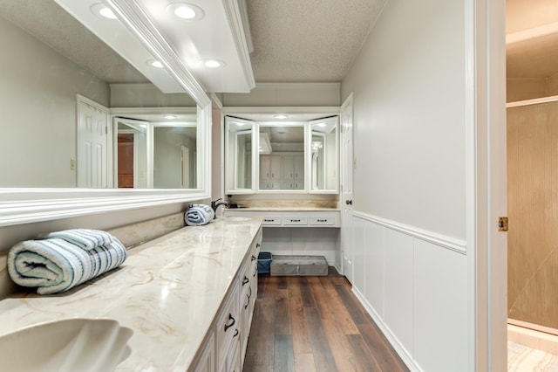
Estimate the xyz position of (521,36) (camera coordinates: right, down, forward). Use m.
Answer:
(1.82, -1.12, 1.95)

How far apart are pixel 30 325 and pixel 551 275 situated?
121 inches

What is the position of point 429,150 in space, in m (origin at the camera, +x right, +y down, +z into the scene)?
(0.82, -0.19, 1.42)

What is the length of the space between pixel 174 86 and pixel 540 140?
2.89 meters

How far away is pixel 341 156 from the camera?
3.48 meters

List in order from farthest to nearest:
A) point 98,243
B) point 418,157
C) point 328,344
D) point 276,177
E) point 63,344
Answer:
point 276,177 → point 328,344 → point 418,157 → point 98,243 → point 63,344

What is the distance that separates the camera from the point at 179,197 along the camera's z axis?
194 cm

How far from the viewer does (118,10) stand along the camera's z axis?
1143 mm

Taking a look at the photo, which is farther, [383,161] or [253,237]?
[383,161]

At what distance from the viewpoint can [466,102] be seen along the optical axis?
112cm

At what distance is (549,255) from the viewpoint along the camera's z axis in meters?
2.05

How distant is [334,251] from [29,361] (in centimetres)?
363

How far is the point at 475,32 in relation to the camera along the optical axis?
1.07 metres

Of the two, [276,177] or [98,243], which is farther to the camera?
[276,177]

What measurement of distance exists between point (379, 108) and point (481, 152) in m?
1.18

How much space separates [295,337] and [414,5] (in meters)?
2.39

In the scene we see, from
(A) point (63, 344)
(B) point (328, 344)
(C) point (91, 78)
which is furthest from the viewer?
(B) point (328, 344)

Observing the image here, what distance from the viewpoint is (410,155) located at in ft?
5.33

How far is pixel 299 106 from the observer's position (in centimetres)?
364

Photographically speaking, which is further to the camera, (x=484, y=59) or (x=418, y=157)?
(x=418, y=157)

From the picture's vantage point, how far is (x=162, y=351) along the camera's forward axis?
0.47 metres

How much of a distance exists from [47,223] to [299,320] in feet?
6.39

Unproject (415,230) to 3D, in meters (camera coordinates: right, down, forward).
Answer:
(0.80, 0.26, 1.52)
